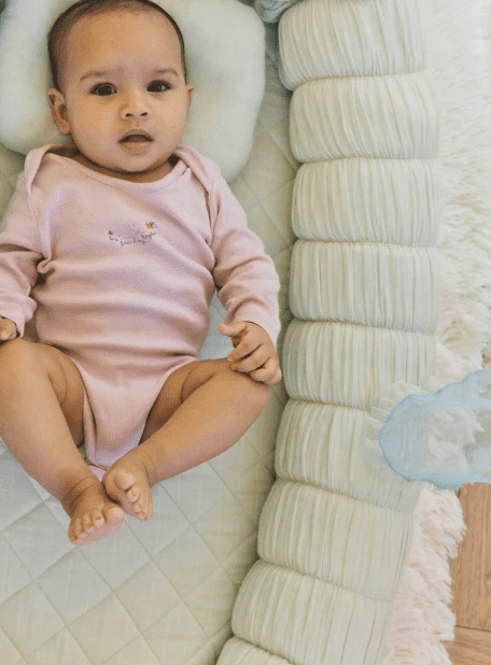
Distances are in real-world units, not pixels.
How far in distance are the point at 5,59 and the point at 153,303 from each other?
1.18ft

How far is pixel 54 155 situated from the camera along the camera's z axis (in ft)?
3.63

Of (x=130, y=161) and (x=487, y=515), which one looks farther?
(x=487, y=515)

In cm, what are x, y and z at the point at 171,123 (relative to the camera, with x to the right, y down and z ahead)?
(-9, -25, 107)

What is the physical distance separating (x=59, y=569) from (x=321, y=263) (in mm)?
514

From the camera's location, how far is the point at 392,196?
1.11 metres

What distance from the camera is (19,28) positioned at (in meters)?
1.11

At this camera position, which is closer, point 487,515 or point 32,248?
point 32,248

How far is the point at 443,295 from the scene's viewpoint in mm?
1283

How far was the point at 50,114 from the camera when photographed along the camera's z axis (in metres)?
1.12

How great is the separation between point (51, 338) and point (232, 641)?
449 millimetres

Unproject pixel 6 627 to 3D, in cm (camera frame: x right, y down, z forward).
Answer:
(-30, 37, 109)

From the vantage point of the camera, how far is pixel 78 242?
42.5 inches

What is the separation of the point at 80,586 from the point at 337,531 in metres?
0.33

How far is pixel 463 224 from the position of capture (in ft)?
4.26

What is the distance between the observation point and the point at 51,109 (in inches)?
44.1

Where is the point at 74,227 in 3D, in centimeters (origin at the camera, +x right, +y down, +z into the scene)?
(-21, -13, 108)

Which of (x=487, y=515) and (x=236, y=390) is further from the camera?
(x=487, y=515)

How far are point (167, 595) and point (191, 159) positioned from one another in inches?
22.0

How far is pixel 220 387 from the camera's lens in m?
1.02

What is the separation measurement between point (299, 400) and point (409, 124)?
38 centimetres
